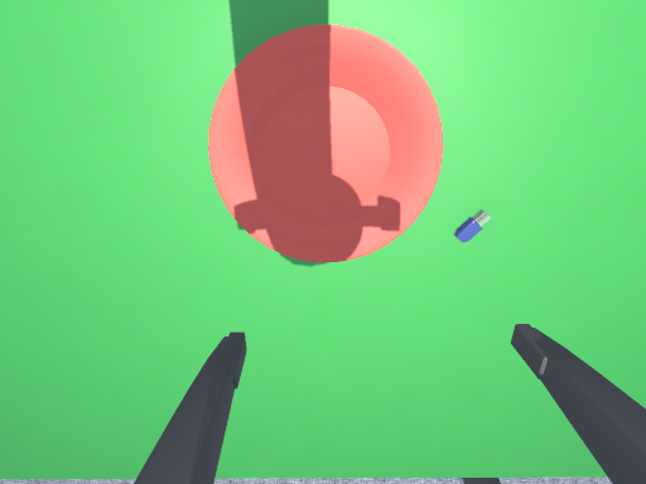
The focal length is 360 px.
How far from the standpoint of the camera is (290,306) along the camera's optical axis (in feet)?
1.575

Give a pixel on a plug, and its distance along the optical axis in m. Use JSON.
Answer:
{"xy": [471, 227], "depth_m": 0.418}

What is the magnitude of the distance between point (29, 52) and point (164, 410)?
498mm

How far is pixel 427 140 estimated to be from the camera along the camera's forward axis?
0.373m

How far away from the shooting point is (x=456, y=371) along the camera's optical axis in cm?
52.6

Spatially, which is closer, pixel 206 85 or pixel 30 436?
pixel 206 85

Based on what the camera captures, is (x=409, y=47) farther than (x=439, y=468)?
No

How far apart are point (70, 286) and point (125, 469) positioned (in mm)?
368

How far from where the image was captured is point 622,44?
0.352 metres

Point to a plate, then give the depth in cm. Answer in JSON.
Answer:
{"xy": [326, 143], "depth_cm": 38.8}

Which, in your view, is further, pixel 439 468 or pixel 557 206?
pixel 439 468

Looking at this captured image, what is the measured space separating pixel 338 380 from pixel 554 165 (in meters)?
0.398

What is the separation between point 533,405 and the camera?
1.817 ft

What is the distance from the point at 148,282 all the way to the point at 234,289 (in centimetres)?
11.1

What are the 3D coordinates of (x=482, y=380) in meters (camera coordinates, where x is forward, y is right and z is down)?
(0.533, 0.237, 0.206)

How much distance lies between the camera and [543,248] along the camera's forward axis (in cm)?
44.4

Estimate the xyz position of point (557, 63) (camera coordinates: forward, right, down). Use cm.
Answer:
(35.9, 23.5, -17.9)

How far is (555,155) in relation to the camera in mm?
397

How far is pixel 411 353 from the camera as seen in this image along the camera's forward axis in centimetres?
51.2
